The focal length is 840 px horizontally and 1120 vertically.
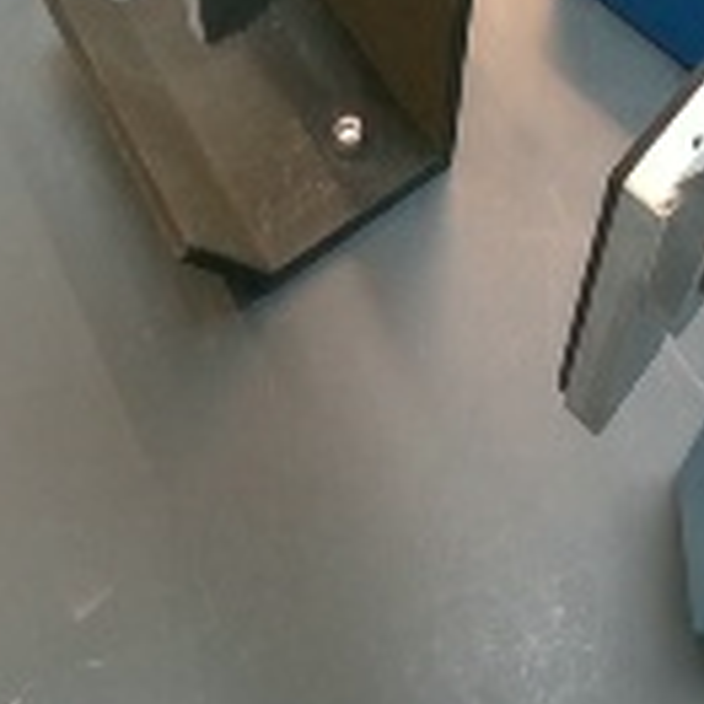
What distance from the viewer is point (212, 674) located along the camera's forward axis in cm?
23.4

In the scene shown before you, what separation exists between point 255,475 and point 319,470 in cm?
2.0

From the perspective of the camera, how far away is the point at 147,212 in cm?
29.7

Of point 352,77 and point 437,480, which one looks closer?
point 437,480

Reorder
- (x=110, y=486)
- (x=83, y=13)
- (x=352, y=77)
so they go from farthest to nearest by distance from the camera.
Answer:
(x=352, y=77)
(x=83, y=13)
(x=110, y=486)

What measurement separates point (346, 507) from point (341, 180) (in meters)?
0.09

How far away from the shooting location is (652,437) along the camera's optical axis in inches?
10.34

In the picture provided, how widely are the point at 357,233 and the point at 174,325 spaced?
67 millimetres

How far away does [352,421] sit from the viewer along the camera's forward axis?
0.868 ft

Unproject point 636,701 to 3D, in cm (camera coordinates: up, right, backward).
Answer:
(-7.2, 7.8, -23.1)

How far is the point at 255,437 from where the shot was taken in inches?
10.32

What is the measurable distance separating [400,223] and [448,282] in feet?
0.08

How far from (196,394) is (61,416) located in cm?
4.2

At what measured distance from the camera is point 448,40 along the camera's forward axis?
26.5 centimetres

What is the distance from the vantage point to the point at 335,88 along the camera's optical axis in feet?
1.02

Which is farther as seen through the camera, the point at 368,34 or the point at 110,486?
the point at 368,34

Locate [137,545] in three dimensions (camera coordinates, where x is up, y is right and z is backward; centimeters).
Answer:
(-4.3, -6.3, -24.8)

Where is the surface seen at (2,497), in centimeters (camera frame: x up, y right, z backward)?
(-3.3, -10.5, -25.4)

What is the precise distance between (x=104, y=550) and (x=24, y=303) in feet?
0.25

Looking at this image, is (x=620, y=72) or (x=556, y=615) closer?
(x=556, y=615)

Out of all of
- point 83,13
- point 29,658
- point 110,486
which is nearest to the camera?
point 29,658

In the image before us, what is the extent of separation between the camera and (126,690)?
0.23m

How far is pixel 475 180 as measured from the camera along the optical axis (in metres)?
0.30
